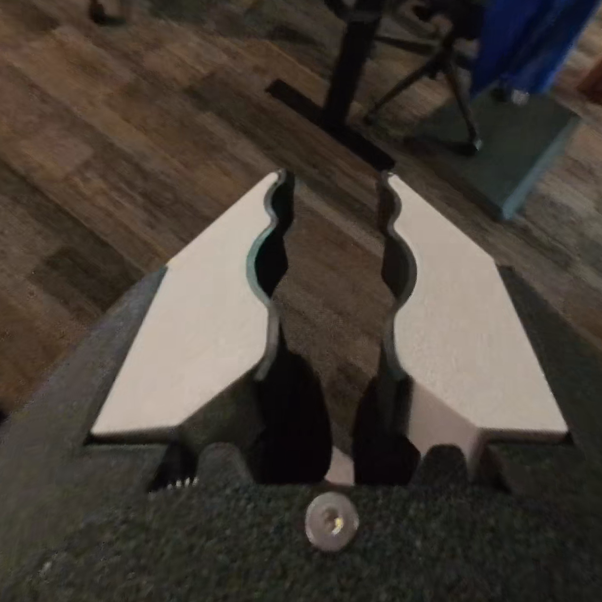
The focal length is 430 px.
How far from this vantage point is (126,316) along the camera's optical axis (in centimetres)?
8.7

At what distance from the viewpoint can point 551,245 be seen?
1533mm

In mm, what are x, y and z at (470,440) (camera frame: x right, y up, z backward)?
(26, -20, -66)

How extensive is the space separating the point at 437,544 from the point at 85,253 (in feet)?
4.555

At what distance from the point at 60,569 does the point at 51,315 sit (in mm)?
1326

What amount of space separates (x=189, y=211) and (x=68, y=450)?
136.7 cm

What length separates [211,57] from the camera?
5.069 feet

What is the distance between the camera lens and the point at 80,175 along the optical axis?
1338 mm

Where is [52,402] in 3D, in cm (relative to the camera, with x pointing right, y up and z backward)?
(-3.8, -1.4, -7.5)

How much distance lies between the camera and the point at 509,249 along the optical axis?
1500mm

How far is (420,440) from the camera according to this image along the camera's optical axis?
0.077 metres

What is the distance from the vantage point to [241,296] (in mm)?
90

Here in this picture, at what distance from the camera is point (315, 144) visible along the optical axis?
1500mm

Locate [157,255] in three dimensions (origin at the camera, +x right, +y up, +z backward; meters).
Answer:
(-0.417, 0.154, -1.307)

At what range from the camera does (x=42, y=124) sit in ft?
4.479
